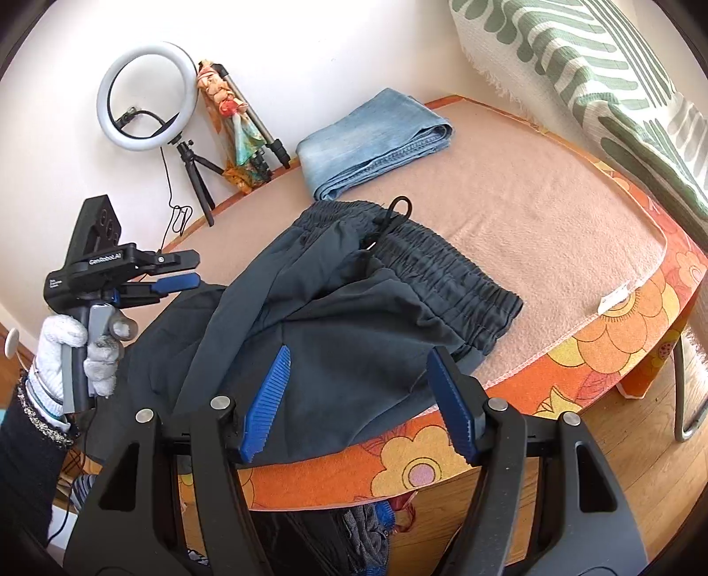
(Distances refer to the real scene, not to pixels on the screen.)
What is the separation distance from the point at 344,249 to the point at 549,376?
7.89 inches

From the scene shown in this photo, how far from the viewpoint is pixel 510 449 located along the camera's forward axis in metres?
0.052

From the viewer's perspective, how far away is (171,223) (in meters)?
0.589

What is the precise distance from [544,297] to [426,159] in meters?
0.267

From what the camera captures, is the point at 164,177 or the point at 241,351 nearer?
the point at 241,351

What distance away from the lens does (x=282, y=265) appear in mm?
262

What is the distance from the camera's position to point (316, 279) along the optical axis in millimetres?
244

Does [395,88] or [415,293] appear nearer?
[415,293]

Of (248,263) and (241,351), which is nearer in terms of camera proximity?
(241,351)

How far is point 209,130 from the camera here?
48.1cm

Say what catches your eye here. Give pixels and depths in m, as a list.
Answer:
- dark pants [336, 310]: 0.231 m
- gathered waistband [447, 275]: 0.198 m

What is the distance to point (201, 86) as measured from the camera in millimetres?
348

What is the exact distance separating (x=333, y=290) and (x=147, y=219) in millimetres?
648

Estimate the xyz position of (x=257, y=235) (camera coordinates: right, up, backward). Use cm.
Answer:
(-15.6, 7.3, -41.4)

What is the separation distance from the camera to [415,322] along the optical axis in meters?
0.196

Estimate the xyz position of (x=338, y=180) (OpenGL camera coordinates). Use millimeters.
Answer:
(-24, 141, -365)

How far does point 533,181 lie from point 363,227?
211mm

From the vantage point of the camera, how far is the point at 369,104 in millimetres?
471
